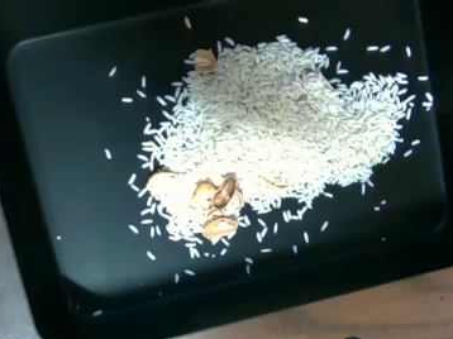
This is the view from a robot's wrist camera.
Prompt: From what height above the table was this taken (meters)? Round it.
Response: The camera is at 0.25 metres.

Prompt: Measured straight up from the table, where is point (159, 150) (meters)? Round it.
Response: It's 0.00 metres up.

